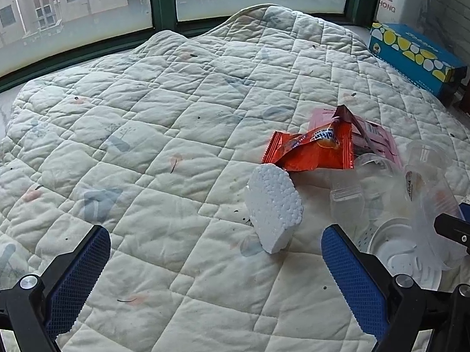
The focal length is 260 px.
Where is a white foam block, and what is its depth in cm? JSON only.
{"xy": [271, 198], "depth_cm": 18.5}
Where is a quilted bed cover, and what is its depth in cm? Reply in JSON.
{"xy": [146, 142], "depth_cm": 31.2}
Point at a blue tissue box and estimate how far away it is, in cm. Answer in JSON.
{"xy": [426, 64], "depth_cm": 37.4}
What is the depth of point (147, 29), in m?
0.549
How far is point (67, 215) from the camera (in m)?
0.239
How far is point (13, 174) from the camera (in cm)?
27.6
